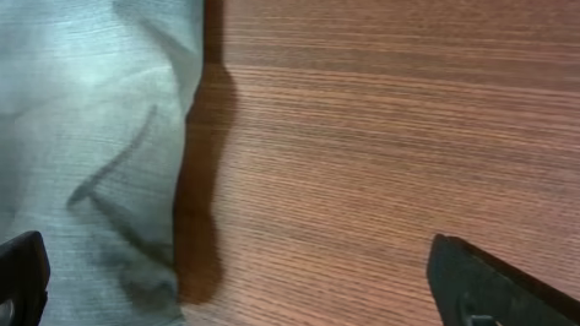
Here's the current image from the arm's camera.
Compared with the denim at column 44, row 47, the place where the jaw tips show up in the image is lower.
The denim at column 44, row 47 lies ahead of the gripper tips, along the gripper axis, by 20 cm.
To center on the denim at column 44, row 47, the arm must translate left.
